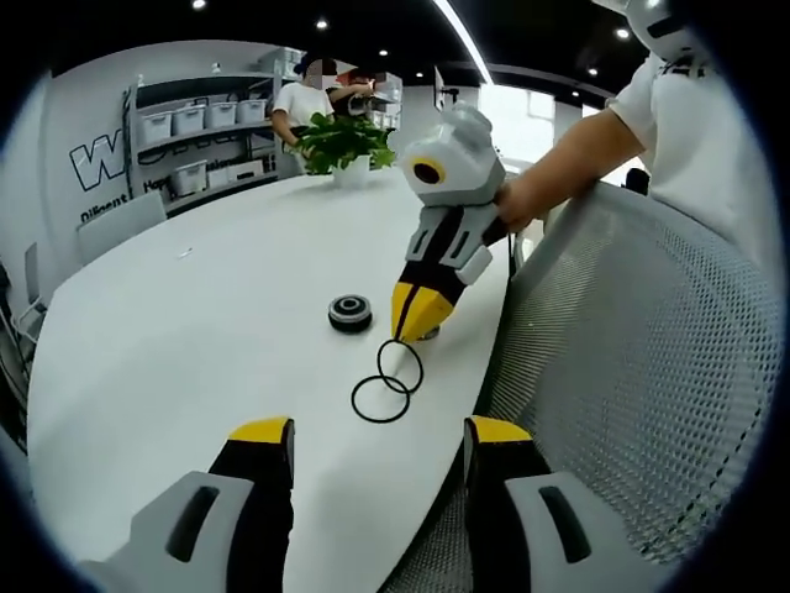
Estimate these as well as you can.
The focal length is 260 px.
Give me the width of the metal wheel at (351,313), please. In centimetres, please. Roughly 4.2cm.
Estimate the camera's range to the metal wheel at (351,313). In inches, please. Roughly 9.7in.
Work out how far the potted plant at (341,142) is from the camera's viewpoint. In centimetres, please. Roughly 76.9cm.
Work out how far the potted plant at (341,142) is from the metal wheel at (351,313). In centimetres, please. Roughly 77.5cm.
